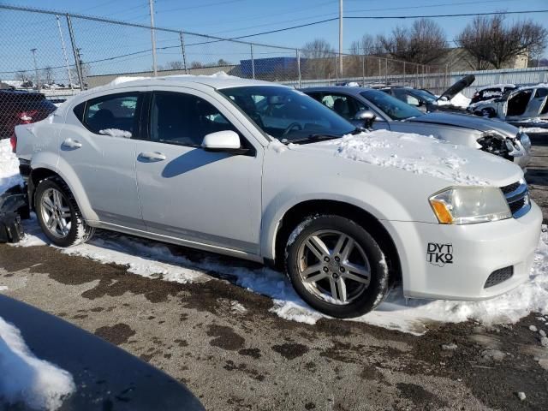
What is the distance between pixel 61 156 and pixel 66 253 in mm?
990

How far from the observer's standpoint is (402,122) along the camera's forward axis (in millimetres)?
6367

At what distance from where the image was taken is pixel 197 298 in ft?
11.3

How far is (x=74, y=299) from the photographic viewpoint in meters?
3.51

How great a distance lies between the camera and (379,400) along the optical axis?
7.55 feet

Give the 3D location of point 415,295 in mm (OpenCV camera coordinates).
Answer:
(903, 576, 2809)

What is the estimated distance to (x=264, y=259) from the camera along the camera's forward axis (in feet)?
10.8

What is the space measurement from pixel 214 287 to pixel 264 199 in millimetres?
933

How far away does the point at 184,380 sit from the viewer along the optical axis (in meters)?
2.49

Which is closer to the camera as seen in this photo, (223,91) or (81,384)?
(81,384)

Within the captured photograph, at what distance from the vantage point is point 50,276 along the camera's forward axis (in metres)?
3.96

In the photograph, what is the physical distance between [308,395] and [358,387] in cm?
28

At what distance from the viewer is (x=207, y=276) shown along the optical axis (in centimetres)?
379

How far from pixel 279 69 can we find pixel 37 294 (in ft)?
47.5

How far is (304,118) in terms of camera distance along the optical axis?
3789mm

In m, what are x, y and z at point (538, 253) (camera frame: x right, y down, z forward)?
(2.36, 0.42, 3.94)

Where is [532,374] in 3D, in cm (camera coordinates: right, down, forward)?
(143, 94, 245)

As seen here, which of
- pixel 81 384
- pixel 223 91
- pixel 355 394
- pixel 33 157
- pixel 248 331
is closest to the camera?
pixel 81 384

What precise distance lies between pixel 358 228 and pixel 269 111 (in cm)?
135

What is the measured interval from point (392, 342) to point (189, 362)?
1.28 m

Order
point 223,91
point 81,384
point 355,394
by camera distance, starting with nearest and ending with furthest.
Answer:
point 81,384 < point 355,394 < point 223,91

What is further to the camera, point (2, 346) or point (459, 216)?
point (459, 216)

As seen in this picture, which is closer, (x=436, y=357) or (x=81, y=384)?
(x=81, y=384)
